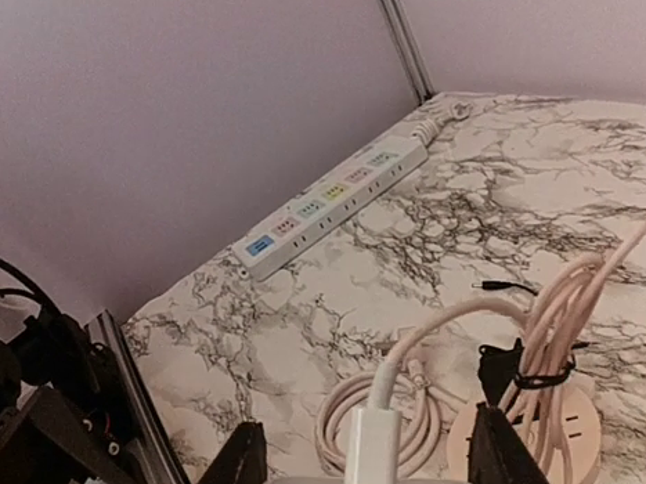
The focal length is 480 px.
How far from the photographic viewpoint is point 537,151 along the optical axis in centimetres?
56.3

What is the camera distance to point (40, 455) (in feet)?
0.61

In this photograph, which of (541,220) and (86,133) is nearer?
(541,220)

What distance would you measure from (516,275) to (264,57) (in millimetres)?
559

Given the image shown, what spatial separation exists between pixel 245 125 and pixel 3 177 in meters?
0.40

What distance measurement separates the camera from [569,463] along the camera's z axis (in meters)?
0.23

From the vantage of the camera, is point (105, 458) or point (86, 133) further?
point (86, 133)

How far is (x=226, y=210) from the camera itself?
793 millimetres

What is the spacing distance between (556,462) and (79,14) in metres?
0.77

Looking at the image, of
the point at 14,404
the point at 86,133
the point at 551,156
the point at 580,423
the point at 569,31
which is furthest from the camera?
the point at 86,133

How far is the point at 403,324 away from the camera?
0.44m

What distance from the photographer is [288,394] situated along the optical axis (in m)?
0.43

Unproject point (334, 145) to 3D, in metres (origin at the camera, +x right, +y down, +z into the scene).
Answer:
(0.020, -0.178, 0.871)

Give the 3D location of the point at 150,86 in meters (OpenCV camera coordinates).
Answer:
(-0.269, -0.234, 0.675)

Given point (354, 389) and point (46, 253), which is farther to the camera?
point (46, 253)

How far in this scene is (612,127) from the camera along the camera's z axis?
1.734 ft

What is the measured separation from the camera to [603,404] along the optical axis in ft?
0.92

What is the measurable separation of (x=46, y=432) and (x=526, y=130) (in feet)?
2.12

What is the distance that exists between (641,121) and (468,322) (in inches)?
14.88

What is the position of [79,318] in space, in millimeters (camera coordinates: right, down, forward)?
(-393, 129, 699)

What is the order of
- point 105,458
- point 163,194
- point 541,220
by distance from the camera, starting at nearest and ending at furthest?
point 105,458 → point 541,220 → point 163,194

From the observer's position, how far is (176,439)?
435 mm

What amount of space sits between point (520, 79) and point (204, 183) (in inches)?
21.92
